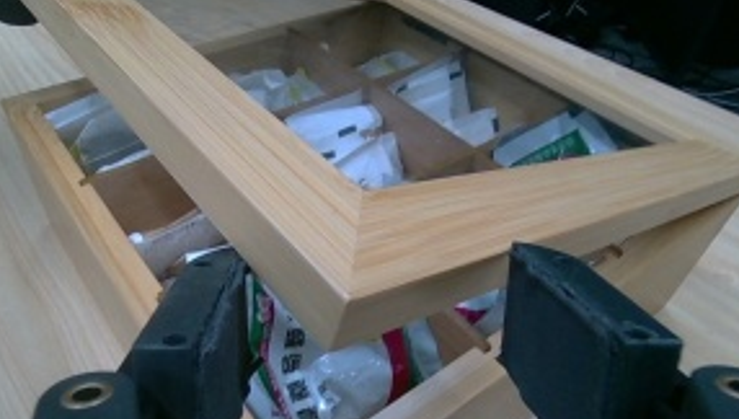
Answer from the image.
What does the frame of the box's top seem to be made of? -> Light-coloured wood
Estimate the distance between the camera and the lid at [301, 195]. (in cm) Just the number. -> 9.7
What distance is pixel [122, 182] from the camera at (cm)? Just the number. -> 21.5
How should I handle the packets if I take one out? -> Gently, so they don't tear
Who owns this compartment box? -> Can't tell from the photo
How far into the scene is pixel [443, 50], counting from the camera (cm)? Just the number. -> 32.6
